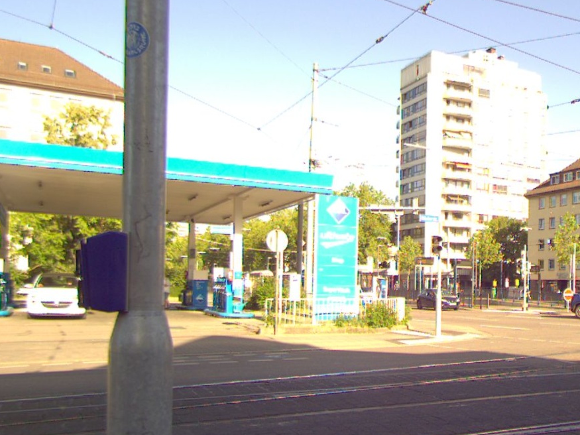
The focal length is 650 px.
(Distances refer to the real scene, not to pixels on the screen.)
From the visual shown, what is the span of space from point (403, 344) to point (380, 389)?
7.21 meters

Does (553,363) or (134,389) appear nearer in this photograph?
(134,389)

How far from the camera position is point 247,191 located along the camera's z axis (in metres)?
27.2

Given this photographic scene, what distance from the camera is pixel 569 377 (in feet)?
28.5

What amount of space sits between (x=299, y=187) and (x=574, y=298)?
14.8 m

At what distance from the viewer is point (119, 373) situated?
1030 centimetres

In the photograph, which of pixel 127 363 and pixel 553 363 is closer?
pixel 553 363

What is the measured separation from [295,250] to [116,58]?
108 ft

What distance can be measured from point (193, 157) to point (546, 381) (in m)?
16.6

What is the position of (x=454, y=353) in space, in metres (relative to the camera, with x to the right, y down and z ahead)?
(3.14, 2.51, 12.11)

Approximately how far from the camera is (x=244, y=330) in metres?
17.7

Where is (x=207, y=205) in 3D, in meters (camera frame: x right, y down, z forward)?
(-3.64, -0.49, 31.70)

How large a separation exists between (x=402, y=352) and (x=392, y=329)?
6.02m

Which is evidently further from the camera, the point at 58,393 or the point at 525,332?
the point at 525,332

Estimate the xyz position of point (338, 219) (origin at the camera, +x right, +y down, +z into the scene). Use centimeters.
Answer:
(150, 7, 2017)

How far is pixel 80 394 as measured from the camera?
807 centimetres

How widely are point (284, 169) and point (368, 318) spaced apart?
23.4 feet

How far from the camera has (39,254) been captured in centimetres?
4828

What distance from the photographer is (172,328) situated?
1879 centimetres

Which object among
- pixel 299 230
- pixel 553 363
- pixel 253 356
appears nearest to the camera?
pixel 553 363

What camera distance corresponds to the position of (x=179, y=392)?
26.8 feet

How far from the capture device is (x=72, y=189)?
28921 millimetres

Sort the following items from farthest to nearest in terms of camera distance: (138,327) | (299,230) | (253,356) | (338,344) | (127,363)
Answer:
(299,230) → (138,327) → (338,344) → (253,356) → (127,363)
